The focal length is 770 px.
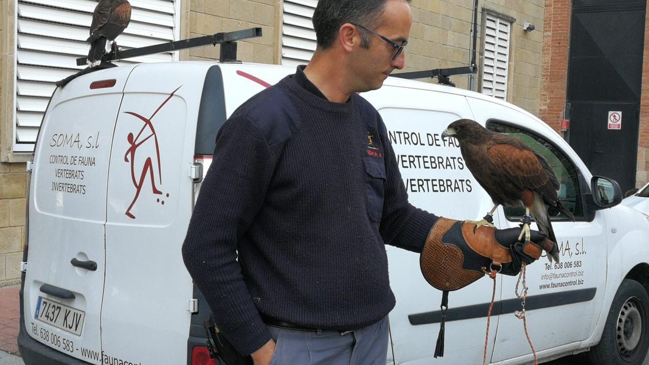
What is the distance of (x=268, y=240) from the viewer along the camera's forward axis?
2.21m

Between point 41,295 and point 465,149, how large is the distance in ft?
7.24

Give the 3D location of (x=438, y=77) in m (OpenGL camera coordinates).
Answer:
(0.82, 0.76, -5.60)

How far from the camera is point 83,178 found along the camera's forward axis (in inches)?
143

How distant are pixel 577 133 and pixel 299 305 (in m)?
21.4

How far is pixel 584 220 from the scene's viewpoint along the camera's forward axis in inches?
202

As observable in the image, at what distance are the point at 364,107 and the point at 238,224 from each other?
0.65 meters

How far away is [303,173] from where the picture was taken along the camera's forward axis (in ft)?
7.19

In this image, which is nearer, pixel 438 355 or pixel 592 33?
pixel 438 355

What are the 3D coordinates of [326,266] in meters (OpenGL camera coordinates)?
(0.01, -0.24, -2.23)

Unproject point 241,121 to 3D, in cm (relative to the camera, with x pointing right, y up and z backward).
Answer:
(-23, 17, -213)

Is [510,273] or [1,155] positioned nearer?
[510,273]

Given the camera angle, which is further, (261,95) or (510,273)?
(510,273)

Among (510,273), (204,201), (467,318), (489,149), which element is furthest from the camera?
(467,318)

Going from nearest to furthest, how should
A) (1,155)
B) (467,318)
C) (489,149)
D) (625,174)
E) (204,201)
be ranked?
1. (204,201)
2. (489,149)
3. (467,318)
4. (1,155)
5. (625,174)

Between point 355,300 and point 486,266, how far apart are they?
61 centimetres

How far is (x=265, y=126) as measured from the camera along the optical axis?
84.0 inches

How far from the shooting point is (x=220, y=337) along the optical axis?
88.2 inches

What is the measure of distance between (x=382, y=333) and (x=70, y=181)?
1.94 metres

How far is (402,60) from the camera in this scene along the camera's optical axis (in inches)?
92.6

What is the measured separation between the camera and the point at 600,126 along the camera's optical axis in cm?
2175

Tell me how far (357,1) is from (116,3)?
4.02m

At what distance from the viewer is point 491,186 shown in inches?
127
